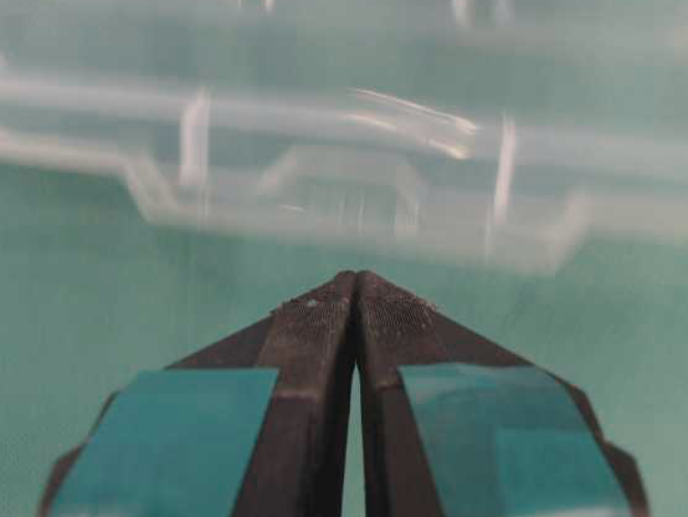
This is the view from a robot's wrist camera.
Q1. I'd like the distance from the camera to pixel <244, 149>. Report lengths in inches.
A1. 7.7 inches

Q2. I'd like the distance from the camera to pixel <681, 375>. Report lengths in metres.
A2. 0.232 metres

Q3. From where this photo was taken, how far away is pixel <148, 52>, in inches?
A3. 7.3 inches

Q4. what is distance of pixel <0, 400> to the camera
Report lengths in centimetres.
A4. 20.8 centimetres

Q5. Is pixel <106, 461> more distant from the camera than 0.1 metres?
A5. No

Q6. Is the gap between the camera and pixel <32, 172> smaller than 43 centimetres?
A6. Yes

